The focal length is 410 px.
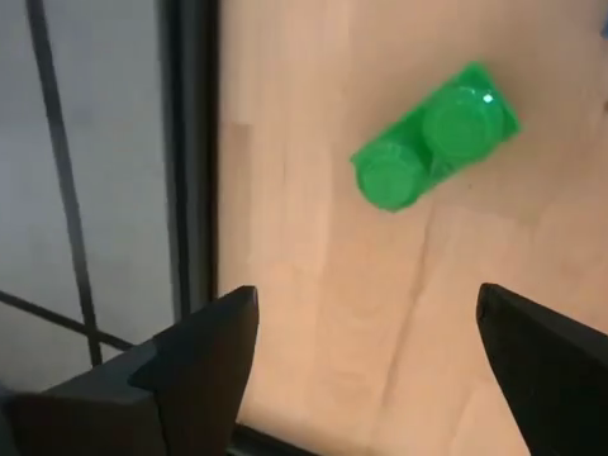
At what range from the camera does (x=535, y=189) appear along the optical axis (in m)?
0.161

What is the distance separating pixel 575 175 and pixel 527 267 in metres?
0.045

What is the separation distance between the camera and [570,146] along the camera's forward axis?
5.90 inches

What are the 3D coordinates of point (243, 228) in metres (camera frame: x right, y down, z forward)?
(-0.032, 0.000, 0.227)

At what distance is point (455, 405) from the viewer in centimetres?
21.7

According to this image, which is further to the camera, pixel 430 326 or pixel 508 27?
pixel 430 326

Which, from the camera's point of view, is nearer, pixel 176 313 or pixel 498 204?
pixel 498 204

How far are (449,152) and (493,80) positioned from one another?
0.045 m

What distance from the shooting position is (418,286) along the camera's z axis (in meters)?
0.199

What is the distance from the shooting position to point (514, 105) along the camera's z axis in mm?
153

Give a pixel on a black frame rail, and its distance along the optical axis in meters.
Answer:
[190, 151], 0.204 meters

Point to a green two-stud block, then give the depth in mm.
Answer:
(437, 133), 130 mm

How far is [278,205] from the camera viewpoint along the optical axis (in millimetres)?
213

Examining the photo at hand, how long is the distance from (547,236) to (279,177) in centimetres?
12.6

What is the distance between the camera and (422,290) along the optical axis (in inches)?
7.82

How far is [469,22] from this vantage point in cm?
14.9

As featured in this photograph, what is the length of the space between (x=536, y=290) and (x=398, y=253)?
6.4cm

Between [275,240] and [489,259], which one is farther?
[275,240]

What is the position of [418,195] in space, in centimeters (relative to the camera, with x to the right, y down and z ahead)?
(4.2, -1.2, 14.6)
